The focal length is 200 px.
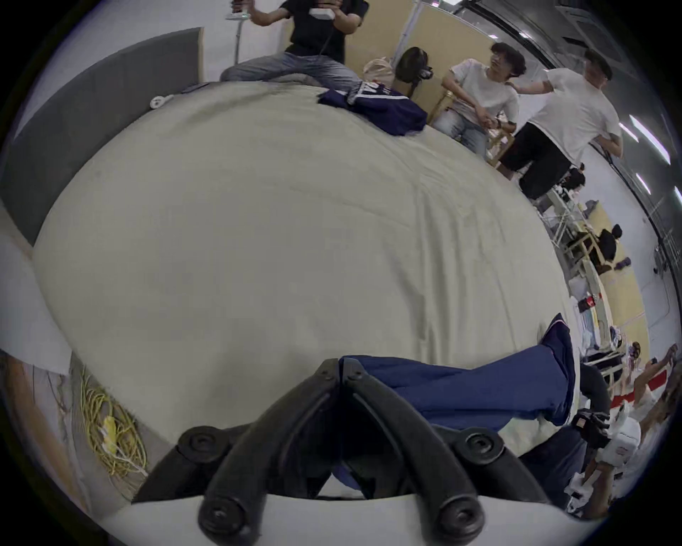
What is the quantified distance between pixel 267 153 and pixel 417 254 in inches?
13.53

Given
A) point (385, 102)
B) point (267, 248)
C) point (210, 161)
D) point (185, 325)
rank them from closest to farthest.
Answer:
point (185, 325) < point (267, 248) < point (210, 161) < point (385, 102)

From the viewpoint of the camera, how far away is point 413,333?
244mm

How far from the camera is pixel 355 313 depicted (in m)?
0.24

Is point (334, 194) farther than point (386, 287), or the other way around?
point (334, 194)

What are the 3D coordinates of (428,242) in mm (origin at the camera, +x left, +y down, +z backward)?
(-149, -53, -322)

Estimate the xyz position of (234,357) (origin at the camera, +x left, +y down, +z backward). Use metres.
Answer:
(0.112, 0.088, -0.183)

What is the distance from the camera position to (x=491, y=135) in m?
0.89

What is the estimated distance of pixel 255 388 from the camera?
0.572 feet

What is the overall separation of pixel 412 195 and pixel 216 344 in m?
0.41

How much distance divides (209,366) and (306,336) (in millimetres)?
114

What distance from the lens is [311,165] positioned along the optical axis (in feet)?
1.13

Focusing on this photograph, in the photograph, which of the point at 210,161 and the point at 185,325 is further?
the point at 210,161

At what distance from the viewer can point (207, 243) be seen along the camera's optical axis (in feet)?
0.75

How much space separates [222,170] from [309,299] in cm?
29.0

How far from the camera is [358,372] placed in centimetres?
8.9

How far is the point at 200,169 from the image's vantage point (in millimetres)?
287

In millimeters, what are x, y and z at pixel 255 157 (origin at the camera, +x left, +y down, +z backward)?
(166, -227, -327)

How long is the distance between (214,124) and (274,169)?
308 millimetres

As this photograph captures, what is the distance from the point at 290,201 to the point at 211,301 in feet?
0.61

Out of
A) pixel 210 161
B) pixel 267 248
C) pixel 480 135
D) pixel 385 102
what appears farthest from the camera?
pixel 480 135

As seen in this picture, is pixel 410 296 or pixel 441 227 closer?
pixel 410 296

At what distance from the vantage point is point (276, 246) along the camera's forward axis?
25.2cm
